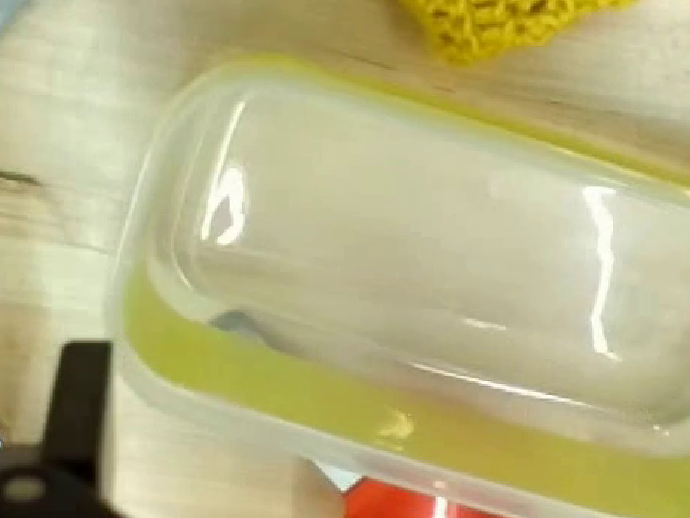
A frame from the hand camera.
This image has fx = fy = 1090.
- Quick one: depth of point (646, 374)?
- 41.2 cm
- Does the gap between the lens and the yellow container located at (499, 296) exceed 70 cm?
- no
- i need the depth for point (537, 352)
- 40.6 cm
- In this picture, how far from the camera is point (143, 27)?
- 35.1 cm
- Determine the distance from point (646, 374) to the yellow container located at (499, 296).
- 6.4 cm
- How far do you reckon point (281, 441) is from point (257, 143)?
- 10.0 cm
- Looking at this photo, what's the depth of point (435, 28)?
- 33.2 cm
